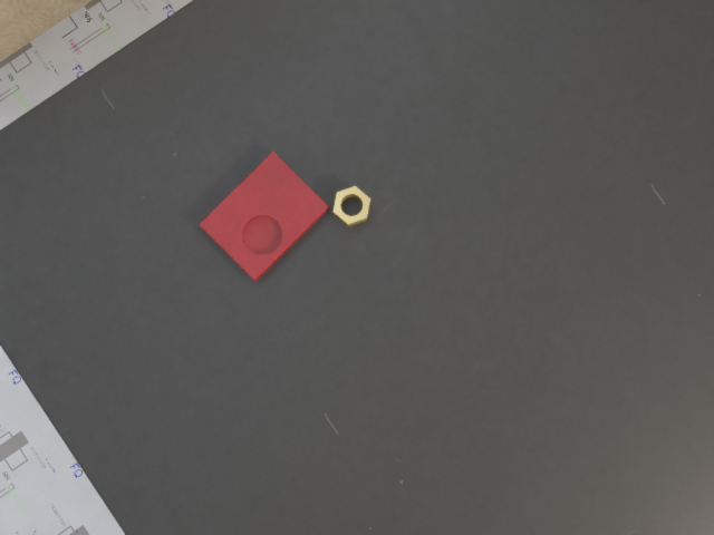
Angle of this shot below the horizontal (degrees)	84 degrees
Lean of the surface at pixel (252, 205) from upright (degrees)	90 degrees
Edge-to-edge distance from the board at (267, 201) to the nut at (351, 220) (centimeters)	0.4 cm
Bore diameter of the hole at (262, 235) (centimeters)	3.0 cm
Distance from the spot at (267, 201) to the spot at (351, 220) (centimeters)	6.6 cm
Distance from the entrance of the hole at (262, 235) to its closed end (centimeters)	0.4 cm
